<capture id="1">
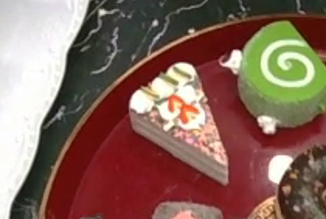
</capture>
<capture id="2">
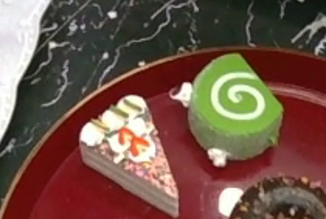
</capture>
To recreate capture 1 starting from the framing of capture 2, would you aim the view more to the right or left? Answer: Left
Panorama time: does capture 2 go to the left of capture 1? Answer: No
